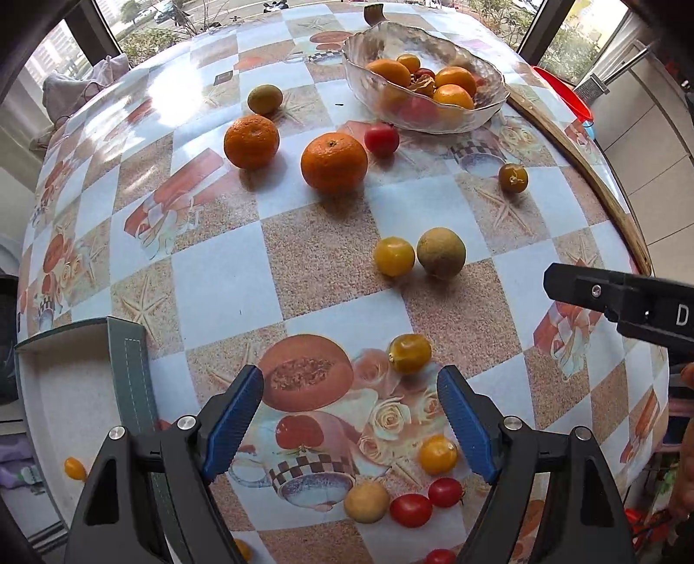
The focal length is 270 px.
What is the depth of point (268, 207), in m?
0.15
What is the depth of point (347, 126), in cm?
16.9
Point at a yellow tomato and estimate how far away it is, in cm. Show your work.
Position in the image: (409, 353)
Edge pixels: (402, 334), (418, 372)
Apparent size = sqrt((418 - 402)^2 + (372 - 334)^2) = 41 px
Physical size ≈ 2.0 cm
Depth = focal length * physical size / apparent size = 270 * 2.0 / 41 = 13.2 cm
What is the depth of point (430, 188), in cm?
16.1
